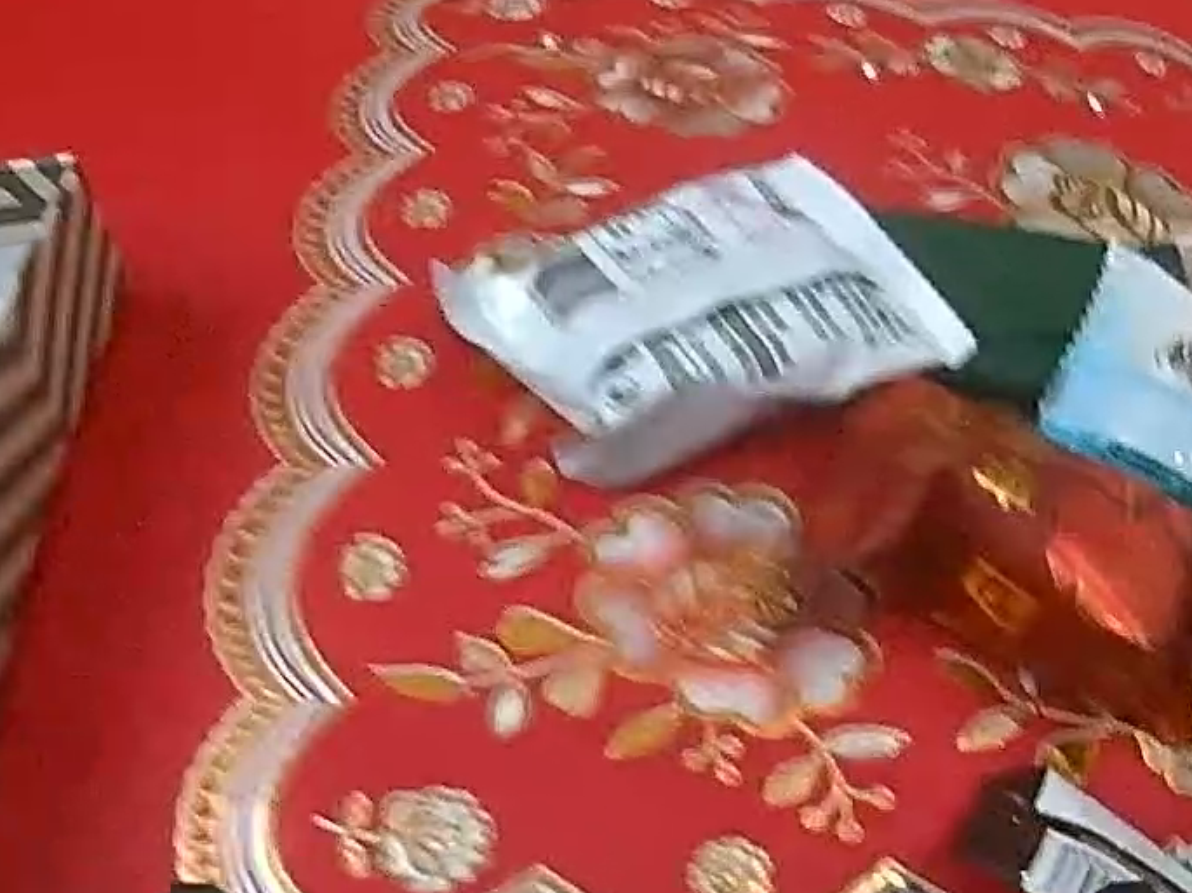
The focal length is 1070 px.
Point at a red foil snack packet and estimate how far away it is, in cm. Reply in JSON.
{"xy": [1053, 561], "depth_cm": 15.3}
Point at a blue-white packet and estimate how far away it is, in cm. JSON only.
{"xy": [1170, 396], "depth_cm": 17.3}
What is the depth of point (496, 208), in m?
0.220
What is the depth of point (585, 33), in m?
0.257
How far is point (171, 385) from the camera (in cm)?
19.3
